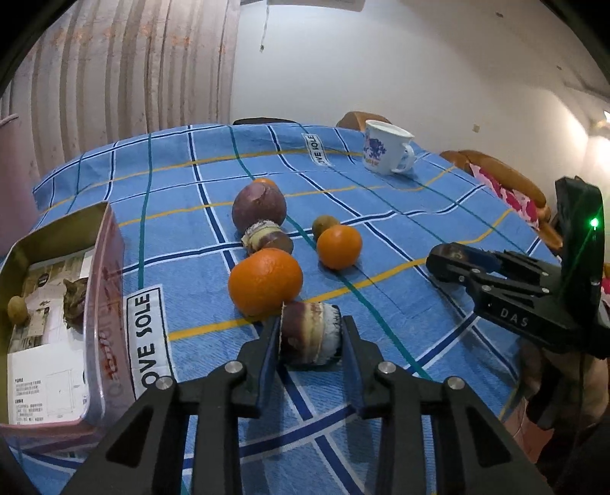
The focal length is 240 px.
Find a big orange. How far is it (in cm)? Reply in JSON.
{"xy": [266, 282], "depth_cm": 13.0}
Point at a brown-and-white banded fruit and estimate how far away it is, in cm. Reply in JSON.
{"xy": [311, 335], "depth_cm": 10.6}
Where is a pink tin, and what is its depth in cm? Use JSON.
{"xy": [105, 267], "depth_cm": 11.7}
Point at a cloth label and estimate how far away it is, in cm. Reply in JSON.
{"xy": [147, 335], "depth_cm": 12.1}
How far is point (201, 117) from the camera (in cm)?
164.4
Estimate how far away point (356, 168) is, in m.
0.432
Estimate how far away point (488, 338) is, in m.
0.150
